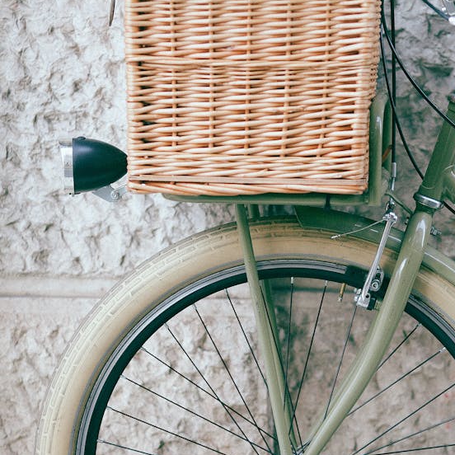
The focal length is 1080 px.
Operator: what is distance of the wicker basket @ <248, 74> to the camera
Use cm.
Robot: 132.8 centimetres
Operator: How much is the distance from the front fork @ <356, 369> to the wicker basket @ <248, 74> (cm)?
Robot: 45.2 centimetres
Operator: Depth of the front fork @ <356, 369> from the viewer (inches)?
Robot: 59.1 inches
